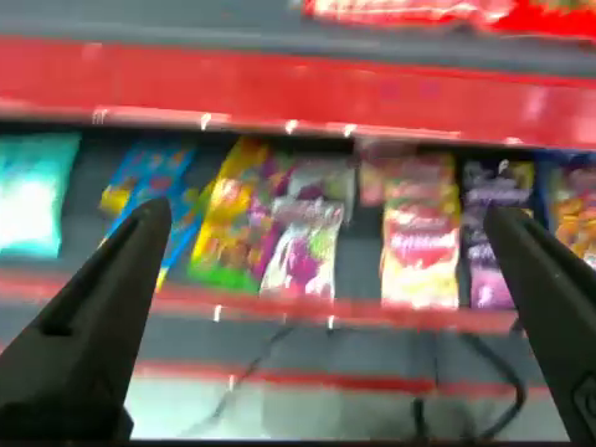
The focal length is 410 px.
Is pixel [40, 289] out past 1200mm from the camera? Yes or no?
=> no
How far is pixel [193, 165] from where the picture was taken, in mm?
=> 672mm
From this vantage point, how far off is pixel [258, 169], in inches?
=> 26.1in
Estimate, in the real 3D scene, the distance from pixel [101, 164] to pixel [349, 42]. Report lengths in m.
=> 0.564m
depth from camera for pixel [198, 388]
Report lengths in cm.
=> 95.6cm
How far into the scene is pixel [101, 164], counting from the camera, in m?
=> 0.671m
